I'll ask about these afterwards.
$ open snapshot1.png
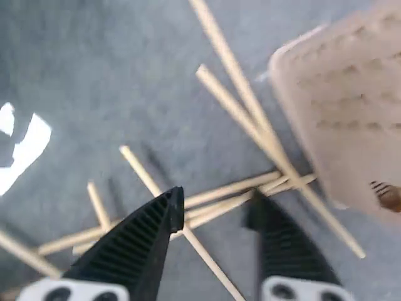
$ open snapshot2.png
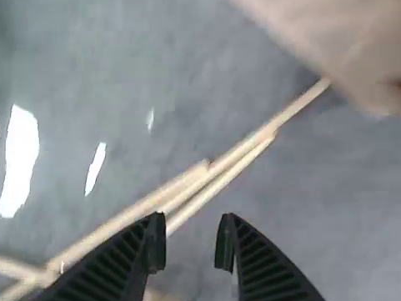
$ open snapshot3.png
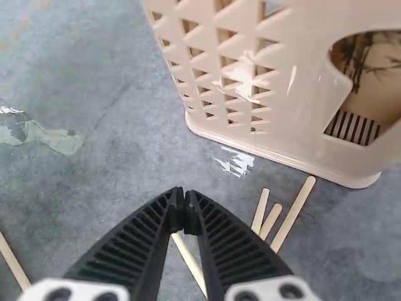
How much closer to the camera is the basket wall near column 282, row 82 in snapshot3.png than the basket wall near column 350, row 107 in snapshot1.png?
1.3 in.
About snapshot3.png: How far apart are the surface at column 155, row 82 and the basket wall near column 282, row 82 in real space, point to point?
6.0 in.
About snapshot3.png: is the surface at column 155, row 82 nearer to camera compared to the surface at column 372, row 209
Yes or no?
No.
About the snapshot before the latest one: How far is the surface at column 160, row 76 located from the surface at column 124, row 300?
6.1 in.
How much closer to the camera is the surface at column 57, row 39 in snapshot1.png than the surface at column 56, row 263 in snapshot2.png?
1.9 in.
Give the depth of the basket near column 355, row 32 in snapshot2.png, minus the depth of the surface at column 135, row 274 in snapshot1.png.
2.8 in.
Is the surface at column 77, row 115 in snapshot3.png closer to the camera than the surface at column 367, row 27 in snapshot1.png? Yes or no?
No.
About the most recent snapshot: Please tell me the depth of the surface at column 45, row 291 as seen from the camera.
2.7 in.
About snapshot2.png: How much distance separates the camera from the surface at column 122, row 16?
8.5 in.
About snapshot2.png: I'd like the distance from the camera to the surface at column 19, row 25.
8.4 in.
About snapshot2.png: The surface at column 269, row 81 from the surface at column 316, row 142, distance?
1.9 in.
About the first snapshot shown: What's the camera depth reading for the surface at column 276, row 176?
9.1 in.
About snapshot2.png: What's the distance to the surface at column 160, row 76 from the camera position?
8.7 in.
